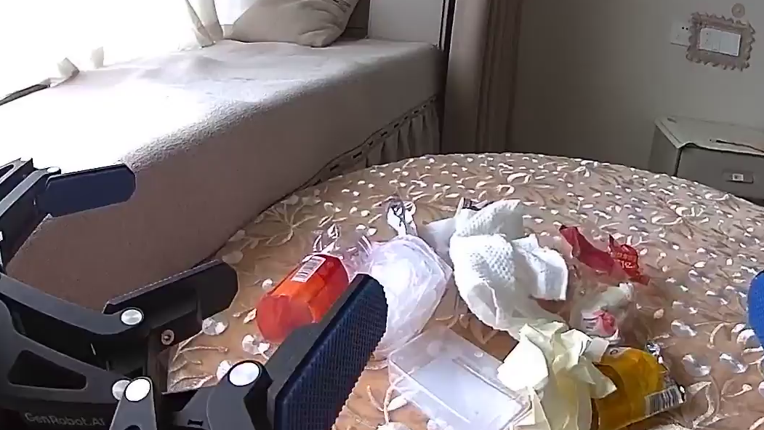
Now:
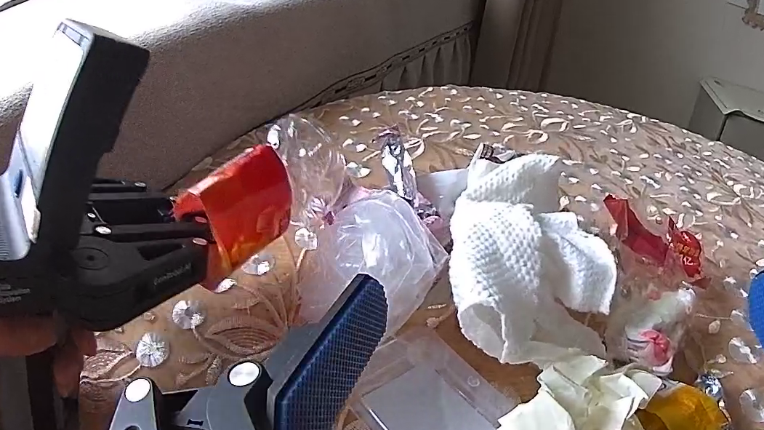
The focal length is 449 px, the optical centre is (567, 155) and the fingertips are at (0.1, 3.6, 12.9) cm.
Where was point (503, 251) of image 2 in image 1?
[488, 262]
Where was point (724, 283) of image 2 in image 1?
[666, 283]
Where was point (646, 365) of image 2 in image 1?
[598, 334]
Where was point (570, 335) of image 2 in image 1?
[540, 316]
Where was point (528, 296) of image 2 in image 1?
[508, 287]
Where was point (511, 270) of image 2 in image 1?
[495, 272]
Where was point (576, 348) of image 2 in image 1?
[543, 320]
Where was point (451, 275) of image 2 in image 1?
[456, 280]
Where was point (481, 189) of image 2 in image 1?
[467, 229]
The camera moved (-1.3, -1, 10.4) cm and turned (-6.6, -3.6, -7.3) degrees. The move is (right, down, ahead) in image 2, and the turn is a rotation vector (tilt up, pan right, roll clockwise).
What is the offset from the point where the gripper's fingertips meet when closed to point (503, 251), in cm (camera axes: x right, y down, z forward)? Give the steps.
Match in image 1: (488, 262)
Lens distortion: too large to triangulate
Estimated depth ≈ 18.9 cm
Right of the camera = (x - centre x) · depth / focal length = (503 - 567) · 18.9 / 449 = -2.7 cm
Down from the camera = (y - centre y) · depth / focal length = (251 - 155) · 18.9 / 449 = 4.0 cm
Offset = (right, down, depth) - fingertips = (-2.7, 4.0, 18.9) - (0.1, 3.6, 12.9) = (-2.8, 0.4, 6.0) cm
Is that point where the fingertips would close? no
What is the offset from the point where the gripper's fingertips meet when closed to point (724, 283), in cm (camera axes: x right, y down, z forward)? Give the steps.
Match in image 1: (666, 283)
Lens distortion: too large to triangulate
Estimated depth ≈ 33.2 cm
Right of the camera ≈ 12.5 cm
Down from the camera ≈ 10.2 cm
Offset = (right, down, depth) - fingertips = (12.5, 10.2, 33.2) - (0.1, 3.6, 12.9) = (12.4, 6.6, 20.3) cm
Is that point where the fingertips would close? no
